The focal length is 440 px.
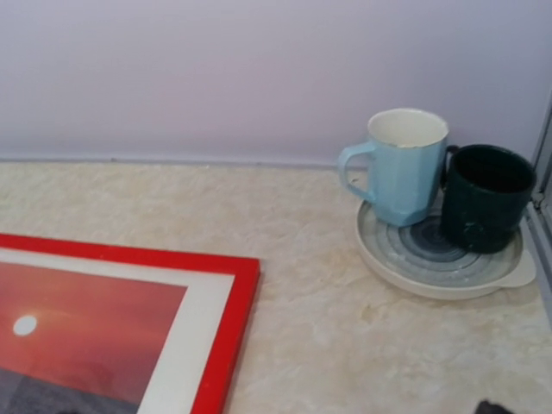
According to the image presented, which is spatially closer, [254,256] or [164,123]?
[254,256]

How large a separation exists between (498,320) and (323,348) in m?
0.17

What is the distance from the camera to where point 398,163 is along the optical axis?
0.42 metres

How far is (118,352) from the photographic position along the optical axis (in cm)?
38.7

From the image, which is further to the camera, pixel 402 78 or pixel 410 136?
pixel 402 78

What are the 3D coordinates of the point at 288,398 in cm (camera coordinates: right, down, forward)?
(1.4, 15.7, 34.5)

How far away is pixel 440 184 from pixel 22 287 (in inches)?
19.05

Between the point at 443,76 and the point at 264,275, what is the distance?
328 mm

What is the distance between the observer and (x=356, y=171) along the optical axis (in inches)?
23.21

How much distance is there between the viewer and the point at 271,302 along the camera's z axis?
0.43 m

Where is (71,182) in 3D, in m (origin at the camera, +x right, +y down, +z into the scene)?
(-0.301, -0.038, 0.626)

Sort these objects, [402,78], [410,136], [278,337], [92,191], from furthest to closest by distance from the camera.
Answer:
[92,191] → [402,78] → [410,136] → [278,337]

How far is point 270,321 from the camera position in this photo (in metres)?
0.41

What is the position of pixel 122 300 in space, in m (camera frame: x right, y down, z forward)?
(-0.152, 0.095, 0.429)

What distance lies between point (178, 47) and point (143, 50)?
51 mm

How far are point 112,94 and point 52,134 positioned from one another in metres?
0.15

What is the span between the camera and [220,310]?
0.41 m

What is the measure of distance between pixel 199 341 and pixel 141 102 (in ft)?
1.25

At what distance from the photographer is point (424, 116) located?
0.45 meters

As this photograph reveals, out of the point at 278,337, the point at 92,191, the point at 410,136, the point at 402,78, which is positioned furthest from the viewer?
the point at 92,191

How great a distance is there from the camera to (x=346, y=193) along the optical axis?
1.813 ft

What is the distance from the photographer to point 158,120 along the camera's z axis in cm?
63.1

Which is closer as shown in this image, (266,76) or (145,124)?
(266,76)
